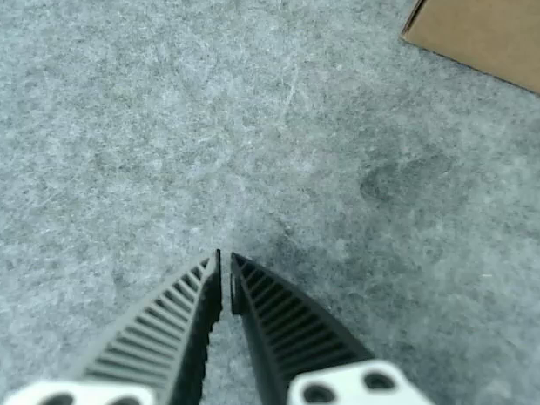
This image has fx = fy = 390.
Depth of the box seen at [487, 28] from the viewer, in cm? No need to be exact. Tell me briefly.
Depth: 18 cm.
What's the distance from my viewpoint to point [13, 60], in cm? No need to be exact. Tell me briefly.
Depth: 20 cm.
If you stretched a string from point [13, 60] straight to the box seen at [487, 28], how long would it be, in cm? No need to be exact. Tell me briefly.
roughly 23 cm
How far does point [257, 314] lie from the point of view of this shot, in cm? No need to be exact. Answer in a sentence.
It's roughly 10 cm from the lens.
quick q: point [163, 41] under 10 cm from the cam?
Nope.
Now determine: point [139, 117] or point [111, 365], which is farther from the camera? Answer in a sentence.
Point [139, 117] is the farther one.
